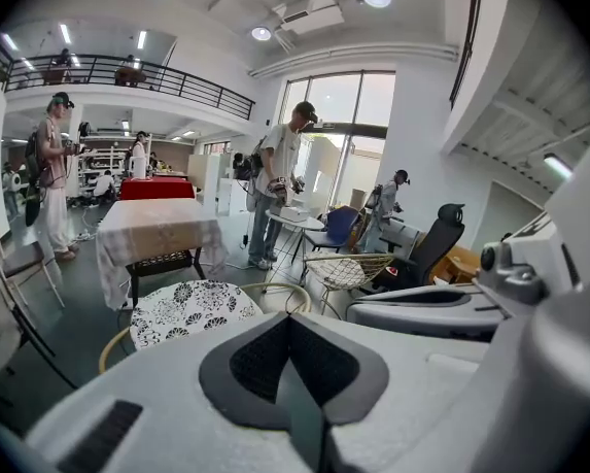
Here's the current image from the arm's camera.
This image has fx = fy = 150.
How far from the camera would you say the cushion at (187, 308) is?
Estimated at 47.1 centimetres.

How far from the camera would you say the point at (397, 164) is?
Estimated at 281.4 centimetres.

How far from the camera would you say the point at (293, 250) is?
Estimated at 228.6 centimetres.

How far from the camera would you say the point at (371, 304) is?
Estimated at 9.5 centimetres.

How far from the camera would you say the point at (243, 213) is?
Estimated at 346.3 centimetres.

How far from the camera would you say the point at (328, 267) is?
Estimated at 97.8 centimetres.

